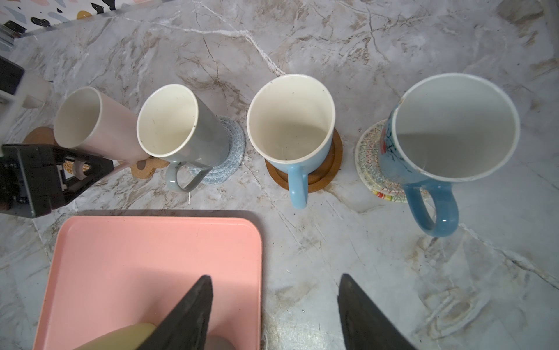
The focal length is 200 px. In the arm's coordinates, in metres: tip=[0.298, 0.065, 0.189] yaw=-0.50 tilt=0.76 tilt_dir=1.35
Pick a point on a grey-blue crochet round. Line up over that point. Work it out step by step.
Grey-blue crochet round: pixel (224, 170)
Spot straight below the gripper: (307, 249)
Offset right in the picture ≈ -0.121 m
Offset up in the picture ≈ 0.106 m
Picture right, in the arm's axes = (cos(yaw), sin(yaw)) = (cos(-0.50), sin(-0.50)) = (0.878, -0.479)
Picture up, in the arm's axes = (-sin(yaw), cos(yaw)) = (0.479, 0.878)
Move = offset right · picture right + offset up · picture up = -0.121 · (0.878, -0.479) + 0.106 · (0.479, 0.878) = (-0.055, 0.151) m
Goal = tip + move = (0.298, 0.065) + (-0.055, 0.151) = (0.243, 0.216) m
Distance to move = √((-0.055)² + 0.151²) = 0.161 m
Already lined up (within 0.02 m)? 0.161 ≥ 0.02, so no
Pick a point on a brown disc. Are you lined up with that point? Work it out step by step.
Brown disc: pixel (321, 176)
Spot straight below the gripper: (307, 249)
Offset right in the picture ≈ 0.024 m
Offset up in the picture ≈ 0.087 m
Picture right, in the arm's axes = (cos(yaw), sin(yaw)) = (cos(-0.50), sin(-0.50)) = (0.878, -0.479)
Picture up, in the arm's axes = (-sin(yaw), cos(yaw)) = (0.479, 0.878)
Move = offset right · picture right + offset up · picture up = 0.024 · (0.878, -0.479) + 0.087 · (0.479, 0.878) = (0.063, 0.065) m
Goal = tip + move = (0.298, 0.065) + (0.063, 0.065) = (0.361, 0.130) m
Distance to move = √(0.063² + 0.065²) = 0.091 m
Lined up (within 0.02 m)? 0.091 ≥ 0.02, so no
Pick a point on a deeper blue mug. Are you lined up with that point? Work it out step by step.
Deeper blue mug: pixel (451, 134)
Spot straight below the gripper: (307, 249)
Offset right in the picture ≈ 0.152 m
Offset up in the picture ≈ 0.107 m
Picture right, in the arm's axes = (cos(yaw), sin(yaw)) = (cos(-0.50), sin(-0.50)) = (0.878, -0.479)
Picture up, in the arm's axes = (-sin(yaw), cos(yaw)) = (0.479, 0.878)
Move = offset right · picture right + offset up · picture up = 0.152 · (0.878, -0.479) + 0.107 · (0.479, 0.878) = (0.185, 0.021) m
Goal = tip + move = (0.298, 0.065) + (0.185, 0.021) = (0.483, 0.086) m
Distance to move = √(0.185² + 0.021²) = 0.186 m
Lined up (within 0.02 m)? 0.186 ≥ 0.02, so no
